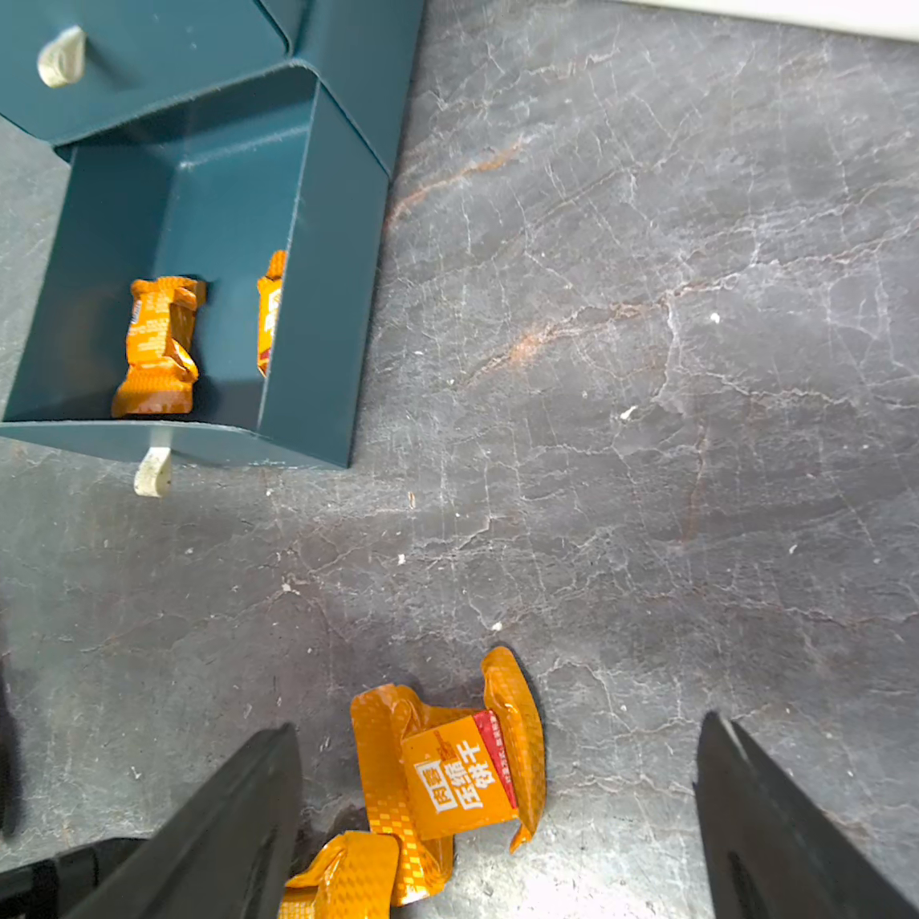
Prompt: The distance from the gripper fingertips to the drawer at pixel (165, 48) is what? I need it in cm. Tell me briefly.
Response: About 29.5 centimeters straight-line.

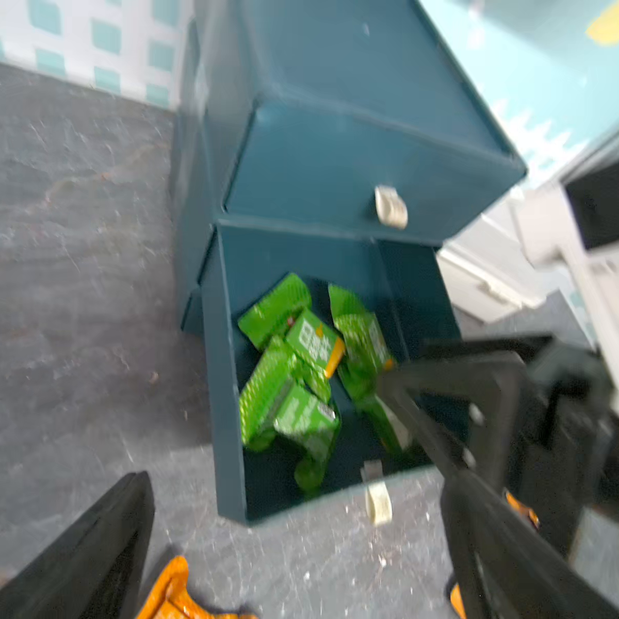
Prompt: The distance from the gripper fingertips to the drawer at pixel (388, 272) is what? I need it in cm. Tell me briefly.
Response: About 25.9 centimeters straight-line.

